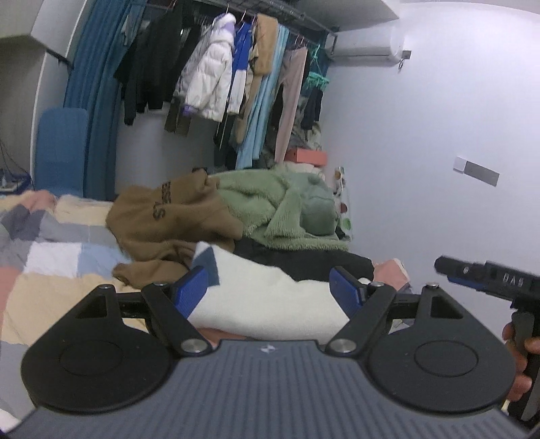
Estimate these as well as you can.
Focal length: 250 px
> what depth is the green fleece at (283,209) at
0.93 meters.
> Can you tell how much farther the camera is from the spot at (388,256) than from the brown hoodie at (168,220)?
1.16 meters.
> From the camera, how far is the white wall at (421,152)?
1.65 meters.
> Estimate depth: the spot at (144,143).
2.41 meters.
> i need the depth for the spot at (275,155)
1.98 meters.
